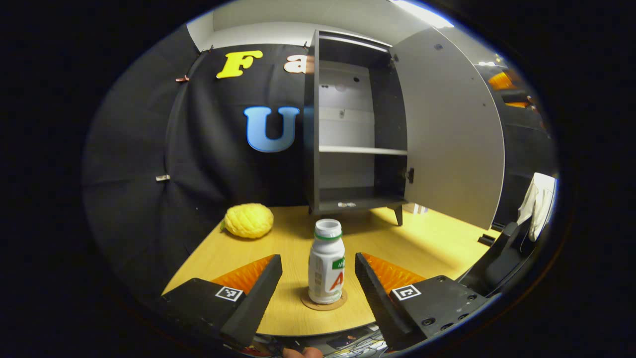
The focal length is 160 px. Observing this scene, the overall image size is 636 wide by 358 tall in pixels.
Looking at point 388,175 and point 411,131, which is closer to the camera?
point 411,131

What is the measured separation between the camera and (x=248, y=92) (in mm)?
712

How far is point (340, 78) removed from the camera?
2.178 ft

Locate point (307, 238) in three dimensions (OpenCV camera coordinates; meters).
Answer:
(-0.035, 0.236, 0.541)

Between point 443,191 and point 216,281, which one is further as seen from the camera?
point 443,191

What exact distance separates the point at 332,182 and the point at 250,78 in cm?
84.1

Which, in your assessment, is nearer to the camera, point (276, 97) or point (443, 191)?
point (443, 191)

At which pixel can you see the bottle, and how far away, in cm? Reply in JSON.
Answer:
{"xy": [326, 262], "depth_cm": 18.8}

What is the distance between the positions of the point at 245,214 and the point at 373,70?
1.013 meters

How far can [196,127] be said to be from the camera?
65.3 cm

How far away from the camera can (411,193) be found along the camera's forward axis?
0.500 metres

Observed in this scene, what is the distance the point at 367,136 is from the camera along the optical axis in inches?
29.96

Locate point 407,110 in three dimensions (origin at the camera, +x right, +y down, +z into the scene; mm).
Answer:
(340, -302, 473)

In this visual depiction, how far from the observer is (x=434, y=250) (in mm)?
364

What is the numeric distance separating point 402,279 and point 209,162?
94.1cm

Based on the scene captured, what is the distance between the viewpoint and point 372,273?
0.102 m

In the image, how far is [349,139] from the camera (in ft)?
2.430

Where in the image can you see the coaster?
(325, 306)

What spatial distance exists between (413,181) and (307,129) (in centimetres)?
44.7
